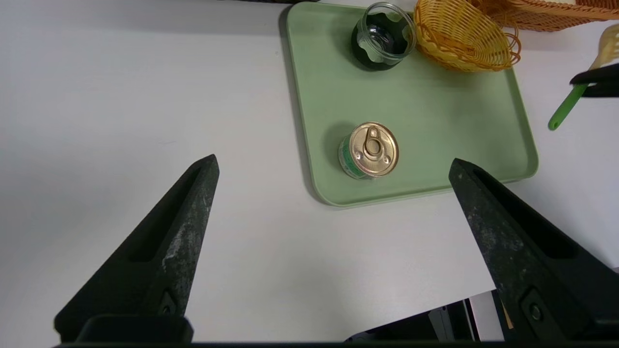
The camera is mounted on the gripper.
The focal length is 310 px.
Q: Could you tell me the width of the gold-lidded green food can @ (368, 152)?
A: around 7.1 cm
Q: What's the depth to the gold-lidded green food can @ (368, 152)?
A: around 35.8 cm
